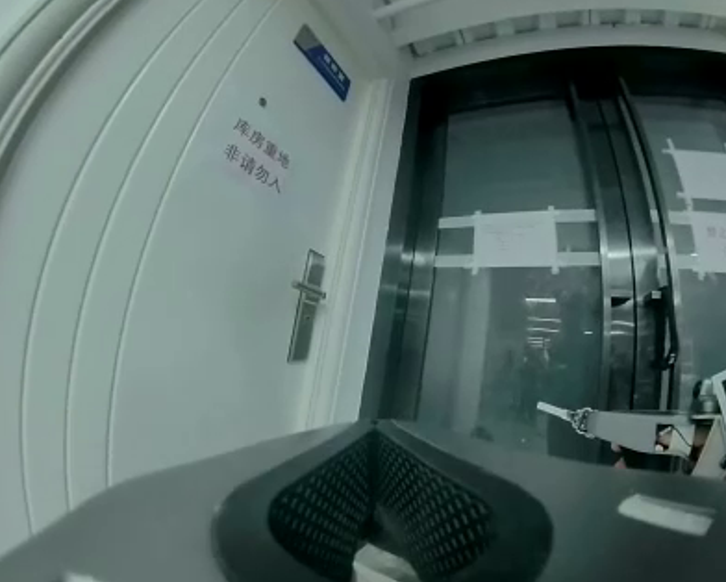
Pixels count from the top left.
What's the depth to the surface at <134, 429>? No need to be exact. About 42 centimeters from the camera.
If you measured from the camera, would the surface at <310, 393> or the surface at <463, 316> be closer? Closer: the surface at <310, 393>
Given 100 centimeters, is the surface at <212, 195> nearer the camera than that? Yes or no? Yes.
Pick the farther one: the surface at <523, 468> or the surface at <515, 180>. I'd go with the surface at <515, 180>.
Is the surface at <191, 319> nearer than 23 centimeters to the camera or not? Yes or no? No.
